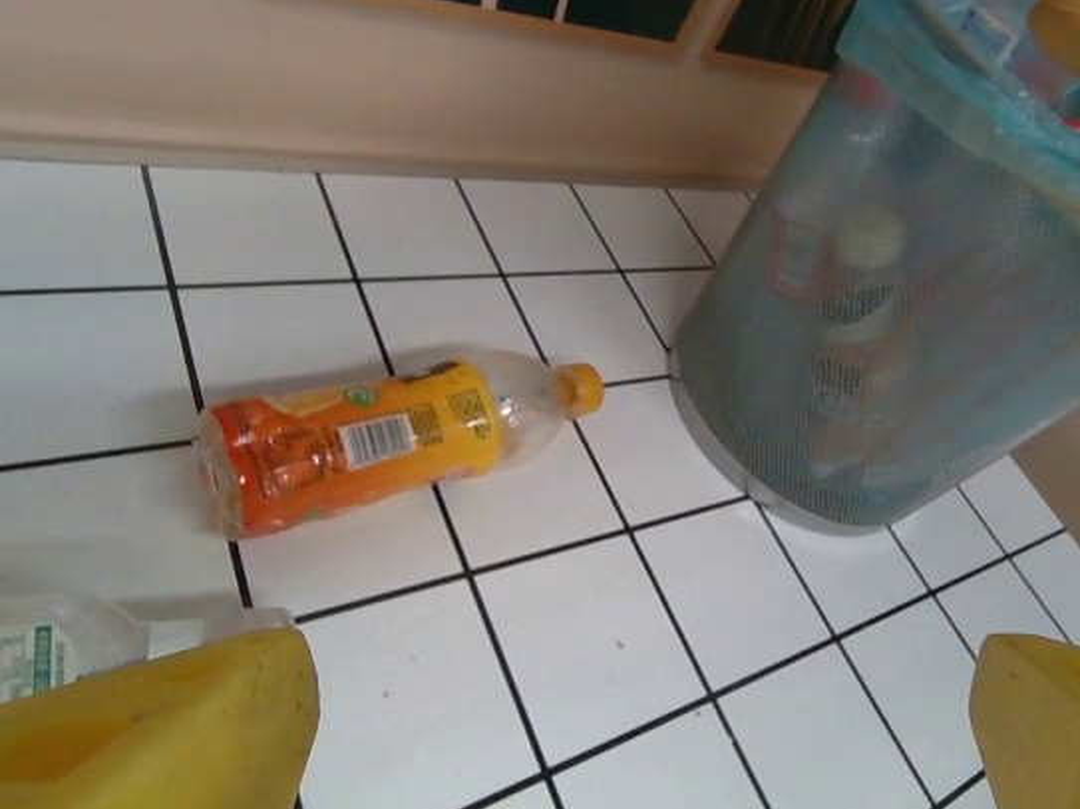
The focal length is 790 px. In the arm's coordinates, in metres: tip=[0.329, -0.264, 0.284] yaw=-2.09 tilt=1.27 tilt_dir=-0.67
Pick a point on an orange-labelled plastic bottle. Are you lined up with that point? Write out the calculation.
Orange-labelled plastic bottle: pixel (368, 444)
Going straight down, the gripper lands: below the image
Offset right in the image: about -0.031 m
Offset up in the image: about 0.184 m
Image right, in the arm's axes = (cos(yaw), sin(yaw)) = (cos(-2.09), sin(-2.09)) = (-0.496, -0.868)
Image up, in the arm's axes = (-sin(yaw), cos(yaw)) = (0.868, -0.496)
Move = offset right * image right + offset up * image up = -0.031 * (-0.496, -0.868) + 0.184 * (0.868, -0.496) = (0.175, -0.064) m
New position = tip + move = (0.329, -0.264) + (0.175, -0.064) = (0.504, -0.328) m
Distance to move = sqrt(0.175^2 + (-0.064)^2) = 0.186 m
Lined up (within 0.02 m)? 0.186 >= 0.02, so no
